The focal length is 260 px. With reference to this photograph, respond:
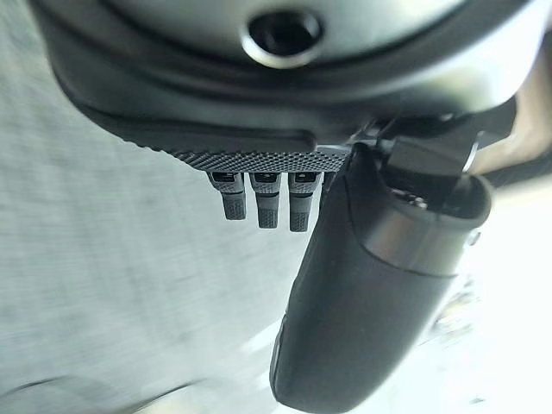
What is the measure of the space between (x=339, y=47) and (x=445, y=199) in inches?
1.47

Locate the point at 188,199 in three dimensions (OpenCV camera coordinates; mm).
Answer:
(-243, -43, 640)

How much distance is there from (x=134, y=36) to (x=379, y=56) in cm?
4.2

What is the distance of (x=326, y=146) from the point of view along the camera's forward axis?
0.064 metres

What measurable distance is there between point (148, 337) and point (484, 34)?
671 millimetres

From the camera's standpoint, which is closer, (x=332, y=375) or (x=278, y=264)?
(x=332, y=375)

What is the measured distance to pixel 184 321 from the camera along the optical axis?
23.75 inches

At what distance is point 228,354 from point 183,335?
13.4 centimetres

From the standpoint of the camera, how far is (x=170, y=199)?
611 millimetres

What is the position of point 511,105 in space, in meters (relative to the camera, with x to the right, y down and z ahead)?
(0.047, -0.023, 0.054)

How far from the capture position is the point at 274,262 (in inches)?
30.81

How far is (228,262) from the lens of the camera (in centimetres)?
68.9

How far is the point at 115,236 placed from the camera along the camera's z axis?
1.759 ft

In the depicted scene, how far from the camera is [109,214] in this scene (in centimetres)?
53.4

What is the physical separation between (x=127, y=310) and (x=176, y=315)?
0.328 feet

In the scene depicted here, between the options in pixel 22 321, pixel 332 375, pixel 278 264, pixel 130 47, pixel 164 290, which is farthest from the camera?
pixel 278 264

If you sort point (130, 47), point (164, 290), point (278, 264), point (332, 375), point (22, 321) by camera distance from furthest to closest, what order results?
point (278, 264)
point (164, 290)
point (22, 321)
point (332, 375)
point (130, 47)

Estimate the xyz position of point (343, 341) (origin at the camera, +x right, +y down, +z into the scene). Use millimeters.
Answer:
(15, 34, 72)

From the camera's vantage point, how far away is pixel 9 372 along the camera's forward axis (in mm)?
418

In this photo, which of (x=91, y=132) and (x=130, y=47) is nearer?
(x=130, y=47)

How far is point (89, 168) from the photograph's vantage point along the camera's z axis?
0.521 meters

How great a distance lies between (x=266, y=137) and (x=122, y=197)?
0.599 meters
